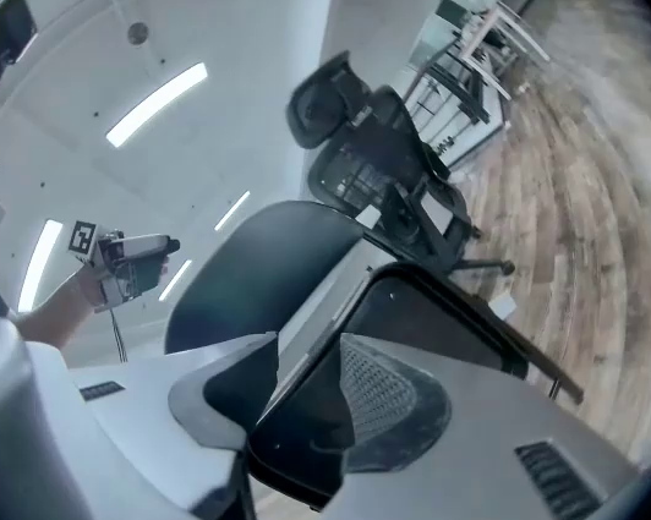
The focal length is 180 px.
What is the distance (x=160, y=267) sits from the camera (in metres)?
0.251

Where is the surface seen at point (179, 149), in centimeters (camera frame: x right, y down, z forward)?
(-236.8, -179.4, 219.5)

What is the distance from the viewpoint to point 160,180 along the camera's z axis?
2.287 metres

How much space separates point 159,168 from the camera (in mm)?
2108

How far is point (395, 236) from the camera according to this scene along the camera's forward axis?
717 millimetres

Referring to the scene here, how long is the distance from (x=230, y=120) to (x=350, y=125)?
3535 millimetres

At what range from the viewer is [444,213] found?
2.091 ft

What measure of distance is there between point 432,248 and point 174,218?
451.6 cm

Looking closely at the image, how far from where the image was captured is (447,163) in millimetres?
1953

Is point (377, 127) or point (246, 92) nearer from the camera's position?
point (377, 127)

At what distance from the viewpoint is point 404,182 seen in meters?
0.634

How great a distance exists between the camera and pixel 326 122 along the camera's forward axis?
43.9 centimetres

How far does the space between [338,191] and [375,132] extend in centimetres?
22.5

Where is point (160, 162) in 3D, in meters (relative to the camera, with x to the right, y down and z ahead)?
(-2.589, -1.537, 2.052)

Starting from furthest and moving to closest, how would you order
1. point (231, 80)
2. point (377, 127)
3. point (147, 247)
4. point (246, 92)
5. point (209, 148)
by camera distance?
point (209, 148)
point (246, 92)
point (231, 80)
point (377, 127)
point (147, 247)

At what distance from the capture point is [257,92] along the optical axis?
96.63 inches

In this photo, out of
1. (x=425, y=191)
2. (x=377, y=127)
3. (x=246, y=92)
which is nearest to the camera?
(x=377, y=127)

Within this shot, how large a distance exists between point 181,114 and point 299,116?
2979mm

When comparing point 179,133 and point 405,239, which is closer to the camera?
point 405,239

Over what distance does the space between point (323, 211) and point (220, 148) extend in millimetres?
3960

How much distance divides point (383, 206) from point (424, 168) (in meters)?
0.251

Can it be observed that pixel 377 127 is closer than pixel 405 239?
Yes

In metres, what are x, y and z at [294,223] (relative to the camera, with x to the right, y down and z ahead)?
(-0.050, -0.059, 0.293)
